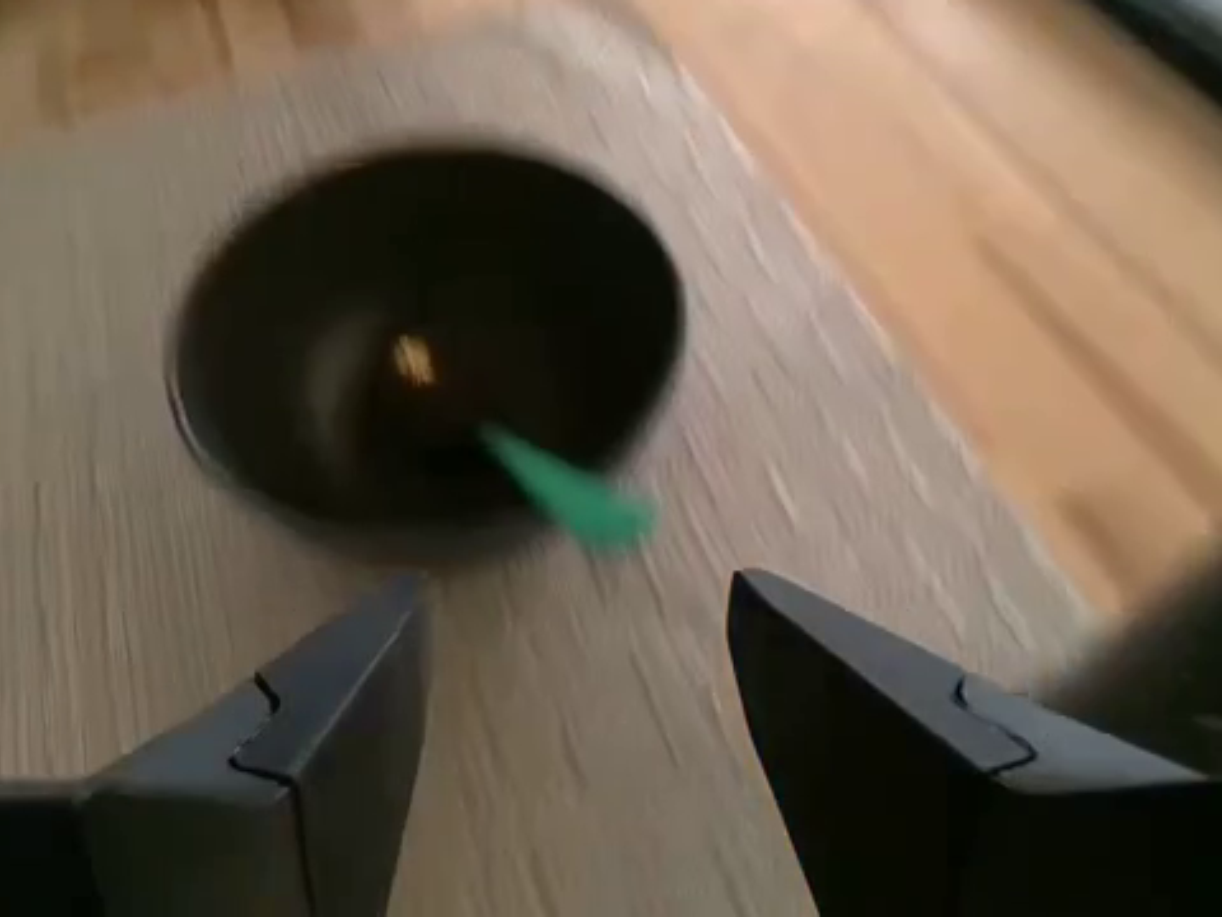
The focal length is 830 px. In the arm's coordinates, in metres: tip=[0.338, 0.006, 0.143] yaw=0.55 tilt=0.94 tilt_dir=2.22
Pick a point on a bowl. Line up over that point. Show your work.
Bowl: at (456, 255)
Spot straight below the gripper: (619, 810)
Error right in the picture ≈ -0.044 m
Error up in the picture ≈ 0.173 m
Picture right, in the arm's axes = (cos(yaw), sin(yaw)) = (cos(0.55), sin(0.55)) = (0.853, 0.523)
Picture up, in the arm's axes = (-sin(yaw), cos(yaw)) = (-0.523, 0.853)
Move = error right × picture right + error up × picture up = -0.044 × (0.853, 0.523) + 0.173 × (-0.523, 0.853) = (-0.128, 0.125) m
Target = tip + move = (0.338, 0.006) + (-0.128, 0.125) = (0.210, 0.131) m
Length of the move = √((-0.128)² + 0.125²) = 0.179 m
Lined up before the move (within 0.02 m)? 0.179 ≥ 0.02, so no
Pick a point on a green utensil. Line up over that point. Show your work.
Green utensil: at (604, 518)
Spot straight below the gripper: (619, 810)
Error right in the picture ≈ 0.002 m
Error up in the picture ≈ 0.056 m
Picture right, in the arm's axes = (cos(yaw), sin(yaw)) = (cos(0.55), sin(0.55)) = (0.853, 0.523)
Picture up, in the arm's axes = (-sin(yaw), cos(yaw)) = (-0.523, 0.853)
Move = error right × picture right + error up × picture up = 0.002 × (0.853, 0.523) + 0.056 × (-0.523, 0.853) = (-0.028, 0.049) m
Target = tip + move = (0.338, 0.006) + (-0.028, 0.049) = (0.310, 0.055) m
Length of the move = √((-0.028)² + 0.049²) = 0.056 m
Lined up before the move (within 0.02 m)? 0.056 ≥ 0.02, so no
